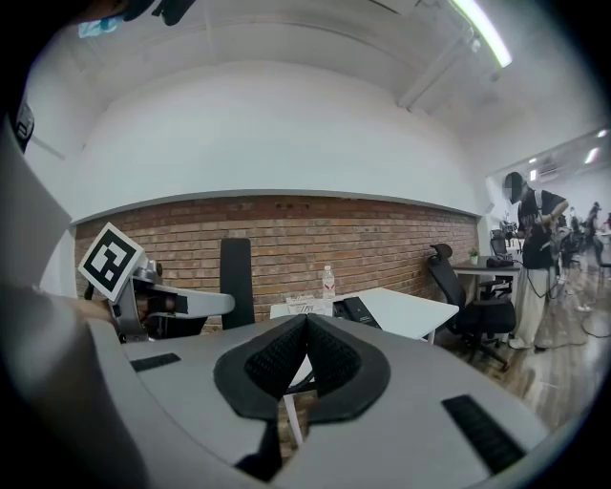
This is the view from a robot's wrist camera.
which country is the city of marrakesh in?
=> marrakesh is in morocco.
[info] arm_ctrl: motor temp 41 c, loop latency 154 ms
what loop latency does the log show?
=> 154 ms
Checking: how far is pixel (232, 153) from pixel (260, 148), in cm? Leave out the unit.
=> 17.3
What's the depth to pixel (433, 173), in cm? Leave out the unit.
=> 116.2
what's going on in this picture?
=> a fisheye view from a gripper shows a room with a brick and white wall, a white table with a bottle on it, a black office chair and a person in a cap standing on the right.
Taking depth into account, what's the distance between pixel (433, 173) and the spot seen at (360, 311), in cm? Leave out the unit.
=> 167.4
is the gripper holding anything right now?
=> no, nothing
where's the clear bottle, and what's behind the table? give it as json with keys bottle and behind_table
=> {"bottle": "on the white table", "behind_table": "brick wall"}
